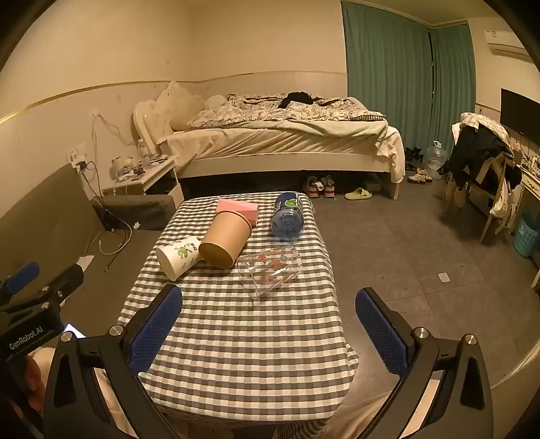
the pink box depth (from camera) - 482 millimetres.
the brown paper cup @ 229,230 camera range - 381 millimetres.
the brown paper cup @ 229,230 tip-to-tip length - 114 millimetres.
